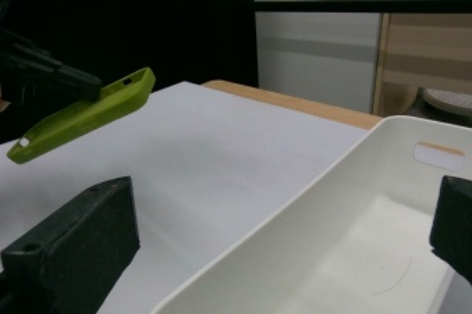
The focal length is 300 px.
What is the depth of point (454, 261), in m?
0.084
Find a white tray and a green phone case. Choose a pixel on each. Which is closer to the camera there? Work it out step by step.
White tray: at (333, 270), depth ≈ 25.5 cm
Green phone case: at (85, 116), depth ≈ 28.4 cm
Compare the depths: 25.5 < 28.4
Closer: white tray
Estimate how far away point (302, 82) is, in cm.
169.8
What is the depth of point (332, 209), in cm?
24.7
